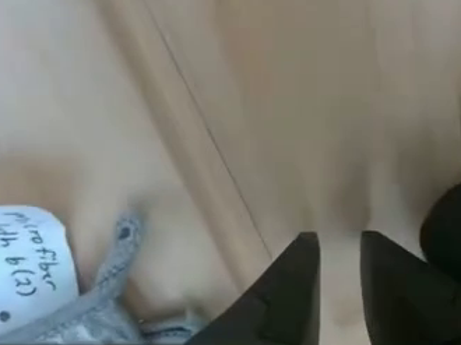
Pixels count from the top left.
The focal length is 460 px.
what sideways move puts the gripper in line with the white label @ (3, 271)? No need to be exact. Left 3 in.
